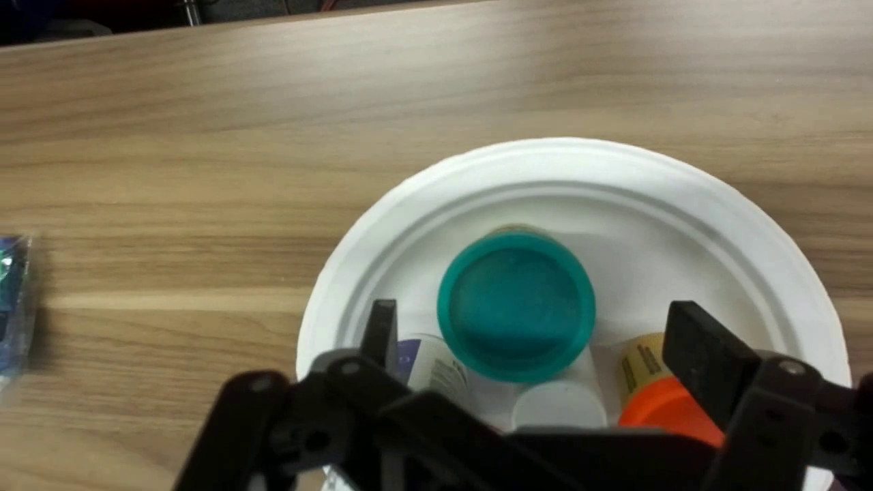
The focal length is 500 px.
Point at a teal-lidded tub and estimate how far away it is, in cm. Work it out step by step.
Position in the image: (517, 307)
Edges: (446, 271), (587, 342)
Size in the image = sqrt((587 - 446)^2 + (342 - 271)^2) = 158 px
True size ≈ 5.0 cm
Depth = focal length * true size / size in the image = 500 * 5.0 / 158 = 15.8 cm
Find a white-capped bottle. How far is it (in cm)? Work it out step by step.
Position in the image: (558, 406)
Edges: (513, 407), (599, 387)
Size in the image = sqrt((599 - 513)^2 + (407 - 387)^2) = 88 px
True size ≈ 2.9 cm
Depth = focal length * true size / size in the image = 500 * 2.9 / 88 = 16.5 cm
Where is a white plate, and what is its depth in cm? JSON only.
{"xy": [565, 160], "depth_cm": 18.0}
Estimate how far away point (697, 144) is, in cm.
18.8
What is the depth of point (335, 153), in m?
0.214
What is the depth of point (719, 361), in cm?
13.0
